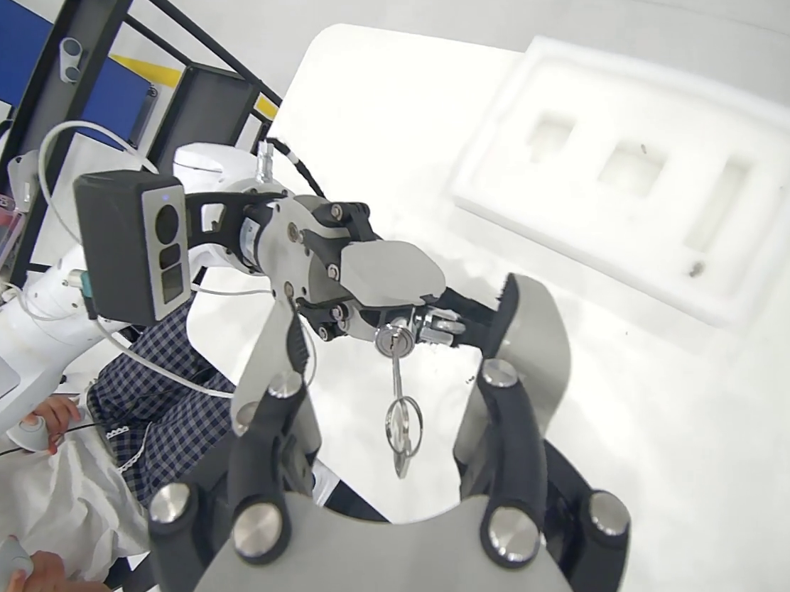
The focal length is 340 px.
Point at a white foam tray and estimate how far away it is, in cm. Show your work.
Position in the image: (679, 185)
Endpoints: (595, 267), (686, 74)
Apparent span = √((686 − 595)² + (267 − 74)²) = 213 px
Physical span ≈ 21.1 cm
Depth = focal length × physical span ÷ apparent span = 340 × 21.1 ÷ 213 = 33.7 cm
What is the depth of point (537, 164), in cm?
36.9
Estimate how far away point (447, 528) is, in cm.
6.1
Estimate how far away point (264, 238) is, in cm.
22.7
